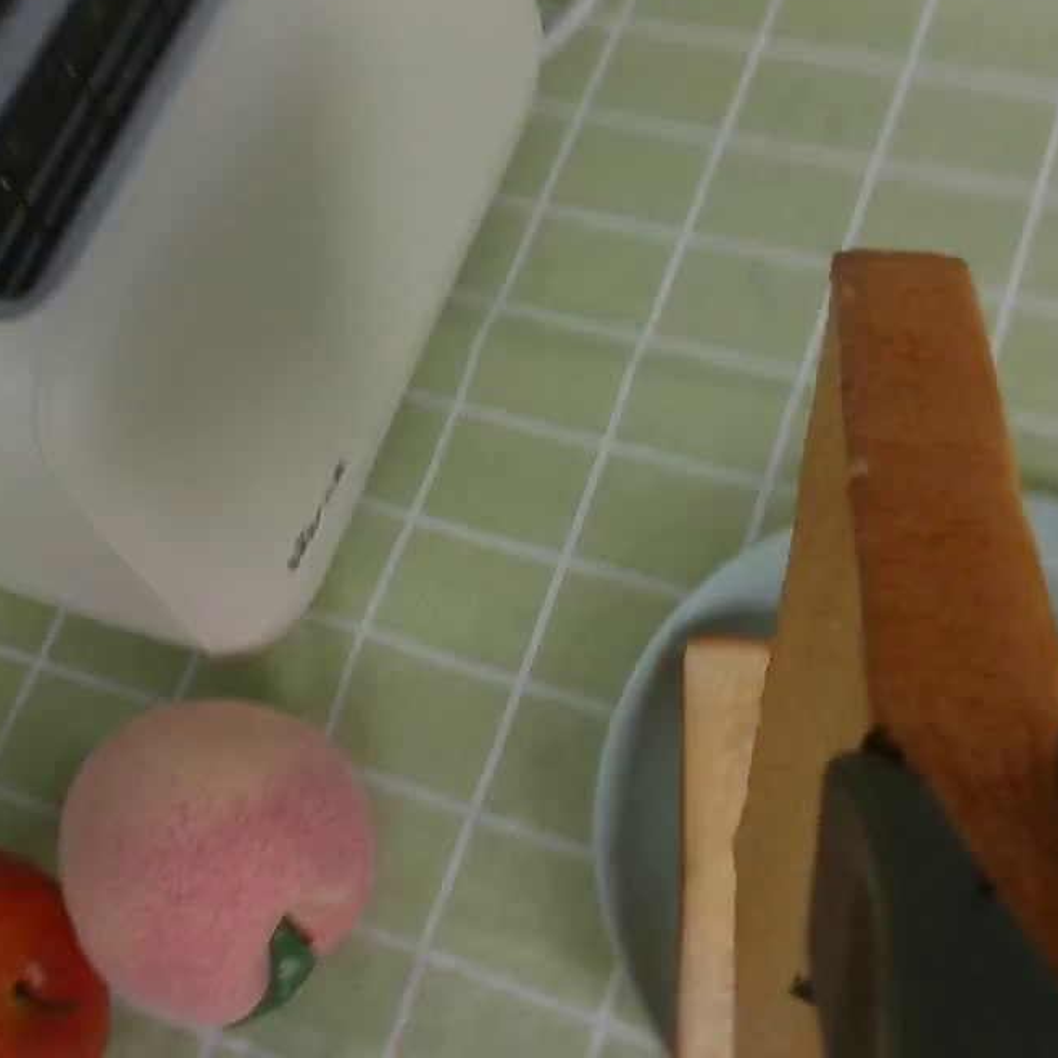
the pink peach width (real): 0.08 m
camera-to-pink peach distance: 0.34 m
